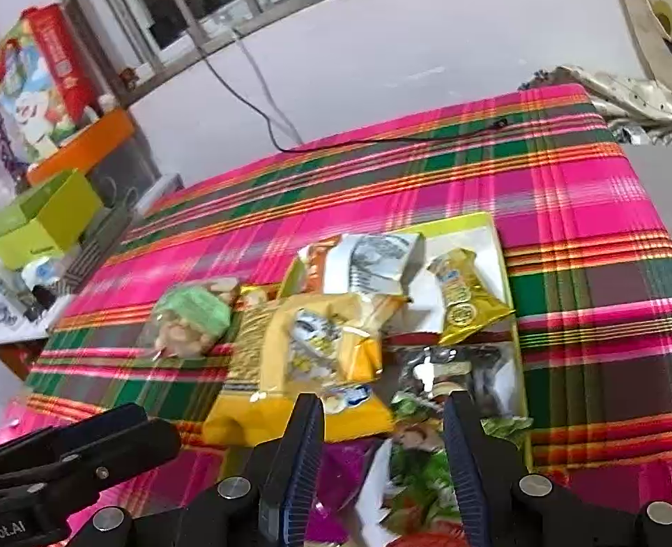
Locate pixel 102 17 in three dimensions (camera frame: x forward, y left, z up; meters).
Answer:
(0.808, 0.592, 0.631)

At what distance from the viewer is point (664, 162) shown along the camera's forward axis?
50.0 cm

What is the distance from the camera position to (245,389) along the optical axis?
197 millimetres

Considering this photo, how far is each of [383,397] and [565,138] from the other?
33.2 cm

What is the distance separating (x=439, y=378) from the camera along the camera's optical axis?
7.69 inches

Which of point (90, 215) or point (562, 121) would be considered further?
point (90, 215)

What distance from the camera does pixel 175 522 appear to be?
72 millimetres

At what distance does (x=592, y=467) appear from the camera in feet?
0.513

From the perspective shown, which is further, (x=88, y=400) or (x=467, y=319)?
(x=88, y=400)

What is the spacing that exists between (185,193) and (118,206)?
0.187m

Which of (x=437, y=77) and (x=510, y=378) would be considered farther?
(x=437, y=77)

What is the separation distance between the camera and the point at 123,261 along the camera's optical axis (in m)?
0.630

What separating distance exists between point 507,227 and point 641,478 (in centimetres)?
21.3

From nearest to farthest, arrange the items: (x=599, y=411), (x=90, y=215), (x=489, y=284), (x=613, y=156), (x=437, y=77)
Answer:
(x=599, y=411)
(x=489, y=284)
(x=613, y=156)
(x=437, y=77)
(x=90, y=215)

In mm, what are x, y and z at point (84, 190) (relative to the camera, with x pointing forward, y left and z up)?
(724, 495, 165)

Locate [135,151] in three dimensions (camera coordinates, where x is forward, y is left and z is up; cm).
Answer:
(91.4, 48.1, 29.0)

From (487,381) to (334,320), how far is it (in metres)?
0.083

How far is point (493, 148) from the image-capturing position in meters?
0.411

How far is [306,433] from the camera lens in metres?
0.099

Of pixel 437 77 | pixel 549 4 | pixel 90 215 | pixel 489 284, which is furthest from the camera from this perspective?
pixel 90 215

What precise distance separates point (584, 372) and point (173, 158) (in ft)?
3.215

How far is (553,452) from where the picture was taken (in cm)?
17.2

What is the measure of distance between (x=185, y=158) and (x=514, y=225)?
843mm
